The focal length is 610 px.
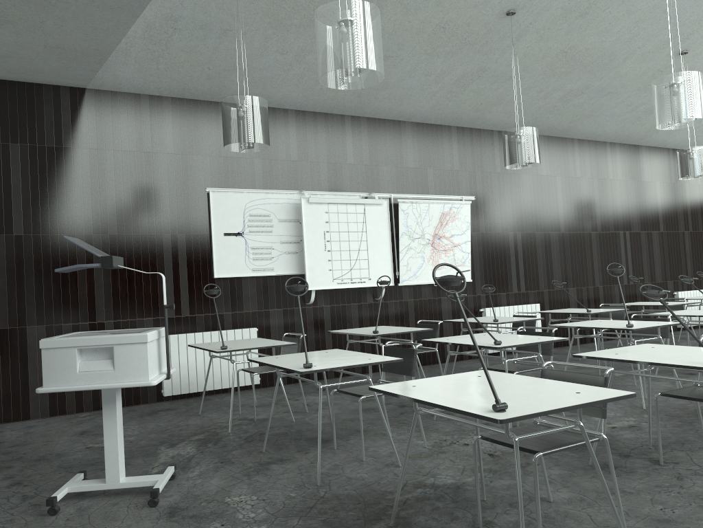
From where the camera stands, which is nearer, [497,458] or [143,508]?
[143,508]

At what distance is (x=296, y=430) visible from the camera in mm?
4813

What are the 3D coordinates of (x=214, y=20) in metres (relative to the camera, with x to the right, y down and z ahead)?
(-1.28, -2.27, 5.67)

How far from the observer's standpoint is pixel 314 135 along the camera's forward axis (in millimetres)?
7437

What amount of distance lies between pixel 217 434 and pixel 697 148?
21.7 ft

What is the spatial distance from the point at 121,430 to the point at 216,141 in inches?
160

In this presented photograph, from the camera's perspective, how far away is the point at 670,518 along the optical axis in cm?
278

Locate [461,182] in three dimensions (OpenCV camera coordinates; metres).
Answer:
(1.54, -1.14, 8.50)

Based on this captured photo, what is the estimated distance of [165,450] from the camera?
4.41 meters

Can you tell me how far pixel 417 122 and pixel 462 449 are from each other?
17.2ft

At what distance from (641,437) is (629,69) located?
5.63 m

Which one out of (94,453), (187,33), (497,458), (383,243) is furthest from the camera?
(383,243)

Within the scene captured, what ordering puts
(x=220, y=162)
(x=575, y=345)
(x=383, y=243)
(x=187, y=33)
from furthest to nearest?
1. (x=575, y=345)
2. (x=383, y=243)
3. (x=220, y=162)
4. (x=187, y=33)

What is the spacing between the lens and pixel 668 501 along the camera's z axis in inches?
117

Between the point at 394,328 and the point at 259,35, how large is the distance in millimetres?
3212

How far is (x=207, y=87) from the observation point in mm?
6605

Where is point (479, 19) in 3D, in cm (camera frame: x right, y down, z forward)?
(135, -257, 641)

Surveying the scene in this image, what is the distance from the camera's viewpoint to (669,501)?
9.76ft

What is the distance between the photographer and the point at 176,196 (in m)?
6.55

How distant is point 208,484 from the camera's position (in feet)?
11.8

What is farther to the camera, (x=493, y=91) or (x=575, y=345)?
(x=575, y=345)

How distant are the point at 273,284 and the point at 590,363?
13.1 feet
